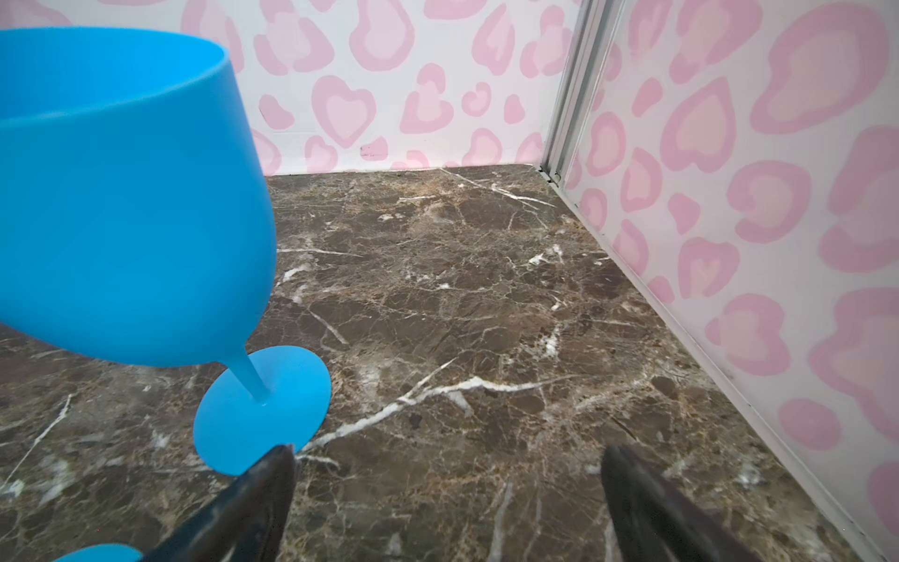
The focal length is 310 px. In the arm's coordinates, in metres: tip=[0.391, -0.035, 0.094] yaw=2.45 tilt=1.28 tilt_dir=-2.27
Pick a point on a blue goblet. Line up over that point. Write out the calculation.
Blue goblet: pixel (138, 248)
Where the gripper would land: (436, 530)
Gap right in the picture ≈ -0.074 m
Gap up in the picture ≈ 0.025 m
Picture right, in the arm's axes = (cos(yaw), sin(yaw)) = (cos(2.45), sin(2.45)) = (-0.770, 0.638)
Picture up, in the arm's axes = (-sin(yaw), cos(yaw)) = (-0.638, -0.770)
Move = gap right × picture right + gap up × picture up = -0.074 × (-0.770, 0.638) + 0.025 × (-0.638, -0.770) = (0.041, -0.066) m
Target = tip + move = (0.391, -0.035) + (0.041, -0.066) = (0.432, -0.101) m
Distance to move = √(0.041² + (-0.066)²) = 0.078 m
Already lined up (within 0.02 m)? 0.078 ≥ 0.02, so no
